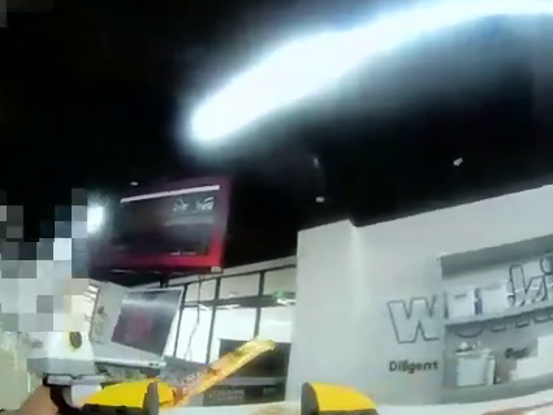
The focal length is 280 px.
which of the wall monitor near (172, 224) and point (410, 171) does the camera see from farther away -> point (410, 171)
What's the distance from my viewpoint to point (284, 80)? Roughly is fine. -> 190 cm
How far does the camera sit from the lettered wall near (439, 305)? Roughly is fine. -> 216 cm
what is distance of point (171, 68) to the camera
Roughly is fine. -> 181 cm
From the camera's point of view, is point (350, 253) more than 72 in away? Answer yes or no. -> yes
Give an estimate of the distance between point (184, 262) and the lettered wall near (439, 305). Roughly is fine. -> 236 cm
